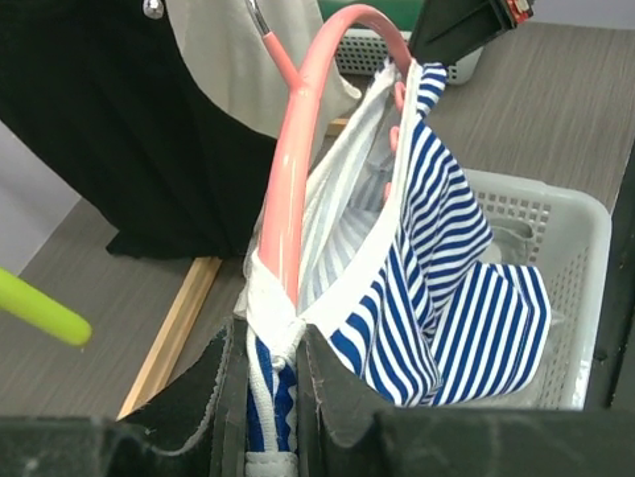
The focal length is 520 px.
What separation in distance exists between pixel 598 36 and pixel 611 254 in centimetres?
36.6

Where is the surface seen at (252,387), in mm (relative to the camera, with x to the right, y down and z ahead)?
(-14, 33, 112)

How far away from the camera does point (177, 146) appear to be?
45.1 cm

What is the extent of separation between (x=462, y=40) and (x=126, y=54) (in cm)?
24.4

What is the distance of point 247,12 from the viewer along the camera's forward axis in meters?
0.460

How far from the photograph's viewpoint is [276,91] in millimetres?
527

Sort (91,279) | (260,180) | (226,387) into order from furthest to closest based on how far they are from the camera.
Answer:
(91,279), (260,180), (226,387)

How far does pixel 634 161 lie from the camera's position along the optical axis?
2.132 feet

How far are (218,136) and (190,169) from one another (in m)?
0.048

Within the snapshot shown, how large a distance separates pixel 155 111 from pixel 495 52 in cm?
57.3

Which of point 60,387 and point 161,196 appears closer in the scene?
point 161,196

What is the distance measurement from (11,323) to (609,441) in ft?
2.574

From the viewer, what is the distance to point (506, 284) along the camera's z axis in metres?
0.434

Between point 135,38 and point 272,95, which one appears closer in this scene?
point 135,38

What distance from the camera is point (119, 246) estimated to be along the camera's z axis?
702 mm

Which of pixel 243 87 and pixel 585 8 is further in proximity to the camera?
pixel 585 8

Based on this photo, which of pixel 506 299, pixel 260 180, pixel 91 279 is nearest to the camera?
pixel 506 299

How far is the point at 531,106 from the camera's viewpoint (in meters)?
0.725

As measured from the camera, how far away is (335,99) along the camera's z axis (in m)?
0.548

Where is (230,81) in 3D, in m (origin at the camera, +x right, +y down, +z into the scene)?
(-0.090, -0.160, 0.533)

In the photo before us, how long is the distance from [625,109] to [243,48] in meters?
0.504

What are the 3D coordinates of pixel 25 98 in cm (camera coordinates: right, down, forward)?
(-26.1, -12.5, 45.1)

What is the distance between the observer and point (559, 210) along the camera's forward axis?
0.512 meters
